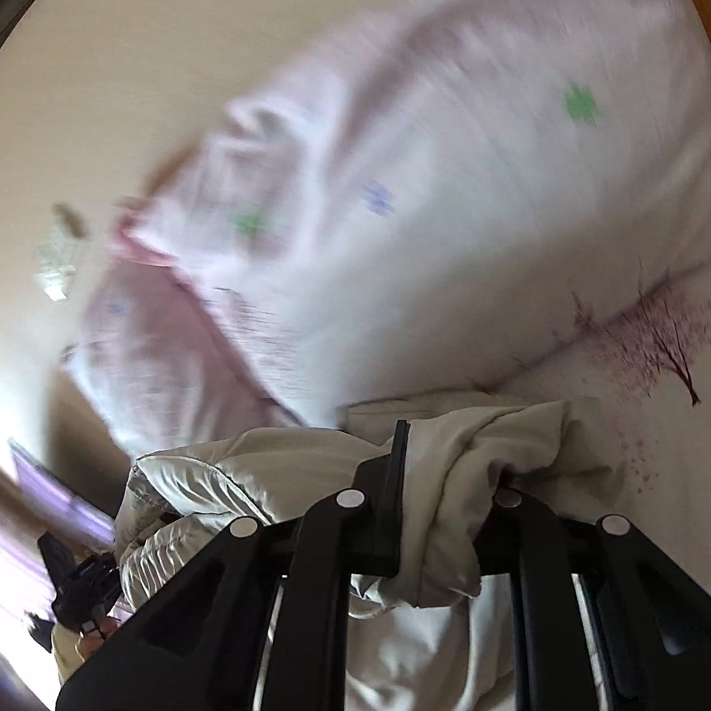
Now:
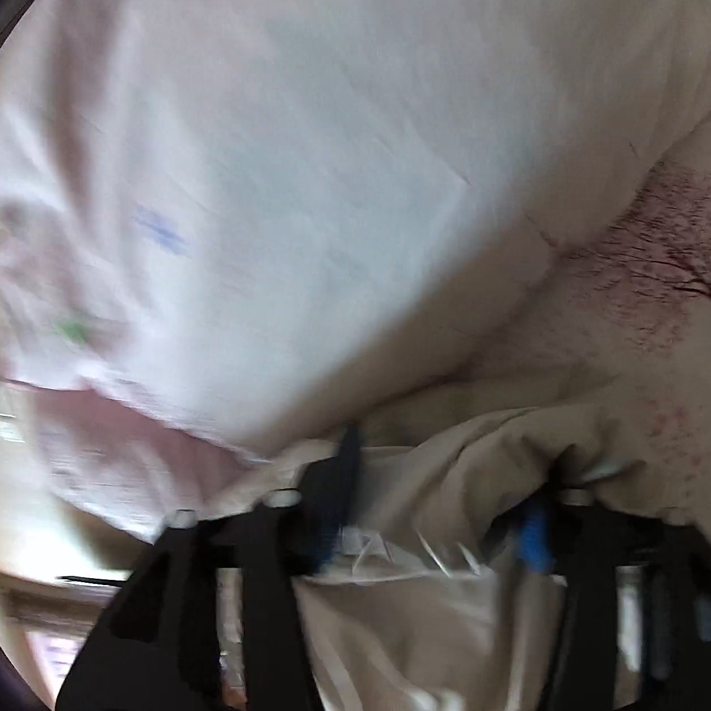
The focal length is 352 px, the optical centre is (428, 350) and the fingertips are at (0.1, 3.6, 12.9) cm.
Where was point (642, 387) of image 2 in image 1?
[615, 422]
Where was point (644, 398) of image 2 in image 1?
[615, 429]
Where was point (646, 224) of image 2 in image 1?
[644, 321]
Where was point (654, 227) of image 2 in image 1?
[650, 323]
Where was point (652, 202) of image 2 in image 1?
[652, 309]
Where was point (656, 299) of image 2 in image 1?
[639, 368]
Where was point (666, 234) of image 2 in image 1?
[656, 328]
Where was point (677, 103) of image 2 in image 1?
[677, 241]
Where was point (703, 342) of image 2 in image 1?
[665, 399]
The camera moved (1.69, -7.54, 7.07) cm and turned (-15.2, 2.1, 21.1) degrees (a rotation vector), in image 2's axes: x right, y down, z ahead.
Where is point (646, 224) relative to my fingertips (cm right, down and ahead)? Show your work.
Match in image 1: (644, 321)
Lens distortion: large, but it mostly cancels out here
With the camera's turn undone = (644, 321) rotated by (15.2, -2.1, -21.1) degrees = (601, 145)
Parallax in y = 145 - 224 = -79 px
Pixels from centre = 145 - 350 = -205 px
Depth = (focal length * move down - pixels from centre * move ahead) / parallax = (352 * (-7.54) - (-205) * 7.07) / (-79) = (-2654.08 - (-1449.35)) / (-79) = -1204.73 / (-79) = 15.2 cm
Right of the camera ≈ 11.6 cm
Down from the camera ≈ -6.7 cm
From the fingertips = (right, down, depth) - fingertips = (11.6, -6.7, 15.2) - (0.1, 3.6, 12.9) = (11.5, -10.3, 2.3) cm
Would closing now pinch that exact spot? no
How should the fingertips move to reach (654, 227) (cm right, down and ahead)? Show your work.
Match in image 1: (650, 323)
Lens distortion: large, but it mostly cancels out here
With the camera's turn undone = (650, 323) rotated by (15.2, -2.1, -21.1) degrees = (608, 145)
Parallax in y = 145 - 227 = -82 px
Pixels from centre = 145 - 350 = -205 px
Depth = (focal length * move down - pixels from centre * move ahead) / parallax = (352 * (-7.54) - (-205) * 7.07) / (-82) = (-2654.08 - (-1449.35)) / (-82) = -1204.73 / (-82) = 14.7 cm
Right of the camera ≈ 11.8 cm
Down from the camera ≈ -6.4 cm
From the fingertips = (right, down, depth) - fingertips = (11.8, -6.4, 14.7) - (0.1, 3.6, 12.9) = (11.7, -10.0, 1.8) cm
Would closing now pinch that exact spot? no
